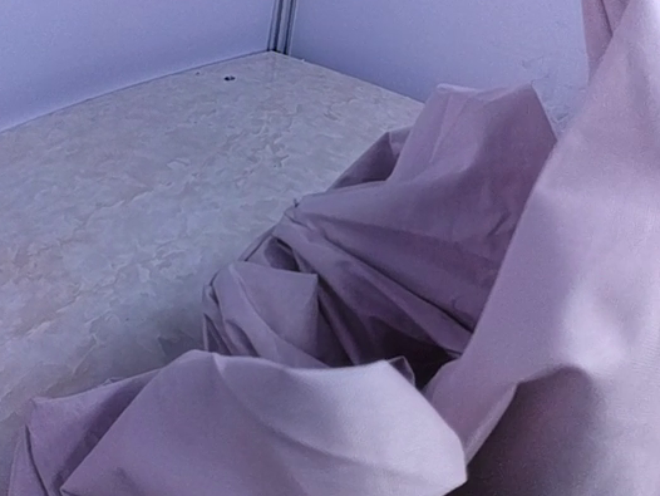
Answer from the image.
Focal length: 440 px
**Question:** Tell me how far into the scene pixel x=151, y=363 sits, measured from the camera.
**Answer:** roughly 22.3 centimeters

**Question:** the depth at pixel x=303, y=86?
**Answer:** roughly 60.0 centimeters

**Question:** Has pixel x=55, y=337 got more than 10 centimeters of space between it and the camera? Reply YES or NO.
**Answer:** YES

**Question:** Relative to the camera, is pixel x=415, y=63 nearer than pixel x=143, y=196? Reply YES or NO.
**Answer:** NO

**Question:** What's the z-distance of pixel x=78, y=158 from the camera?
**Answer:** roughly 36.2 centimeters

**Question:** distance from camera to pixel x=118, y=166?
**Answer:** roughly 36.5 centimeters

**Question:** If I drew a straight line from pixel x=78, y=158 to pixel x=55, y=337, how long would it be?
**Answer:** roughly 21.1 centimeters

